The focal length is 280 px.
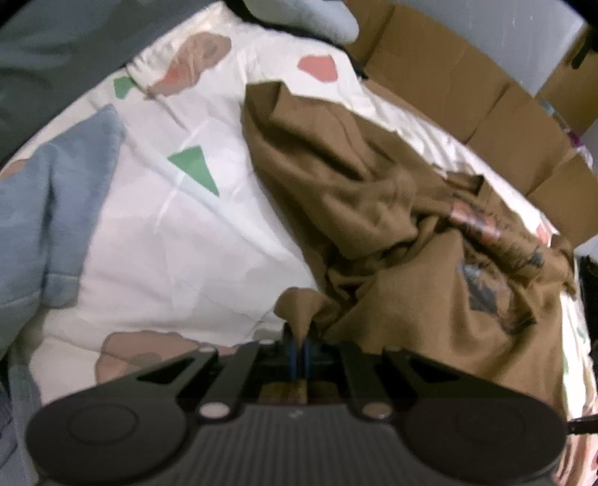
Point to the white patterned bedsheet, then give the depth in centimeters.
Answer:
(179, 239), 19.4 centimeters

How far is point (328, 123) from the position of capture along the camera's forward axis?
0.225m

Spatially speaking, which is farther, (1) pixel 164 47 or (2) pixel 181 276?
(1) pixel 164 47

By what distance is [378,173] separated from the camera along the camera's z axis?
0.739 ft

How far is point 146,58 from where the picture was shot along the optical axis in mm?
265

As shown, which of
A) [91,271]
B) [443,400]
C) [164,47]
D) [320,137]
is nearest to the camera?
[443,400]

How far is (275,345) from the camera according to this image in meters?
0.107

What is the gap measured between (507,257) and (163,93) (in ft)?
1.405

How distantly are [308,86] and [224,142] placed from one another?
16.2 centimetres

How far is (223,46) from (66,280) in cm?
33.9

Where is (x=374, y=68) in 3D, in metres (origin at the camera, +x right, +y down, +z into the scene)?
(0.174, -0.444, 0.505)

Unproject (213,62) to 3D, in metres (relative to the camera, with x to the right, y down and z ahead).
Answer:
(-0.106, -0.260, 0.282)

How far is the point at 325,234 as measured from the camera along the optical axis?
8.14 inches

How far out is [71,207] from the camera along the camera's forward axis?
0.161m

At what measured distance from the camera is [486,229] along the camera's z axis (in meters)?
0.219

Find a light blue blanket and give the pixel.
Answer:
(49,209)

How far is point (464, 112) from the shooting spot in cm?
46.7

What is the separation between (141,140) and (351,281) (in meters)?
0.230

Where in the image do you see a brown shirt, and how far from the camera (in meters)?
(392,232), 0.187 meters

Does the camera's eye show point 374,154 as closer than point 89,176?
No
